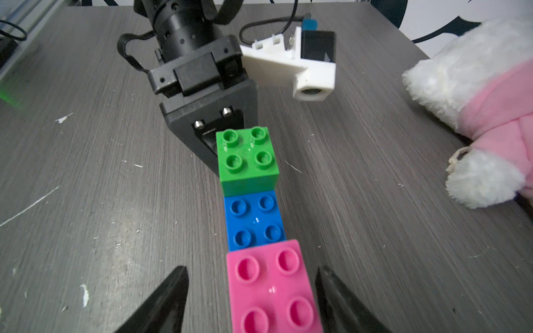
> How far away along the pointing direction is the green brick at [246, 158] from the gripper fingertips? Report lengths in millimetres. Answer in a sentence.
The approach depth from the fingertips to the green brick at [246, 158] is about 31 mm.
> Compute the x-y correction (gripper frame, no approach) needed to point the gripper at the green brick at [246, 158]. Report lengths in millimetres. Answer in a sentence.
The alignment correction needed for the green brick at [246, 158] in the gripper's own frame is 7 mm to the left and 46 mm up.
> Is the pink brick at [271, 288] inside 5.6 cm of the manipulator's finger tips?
Yes
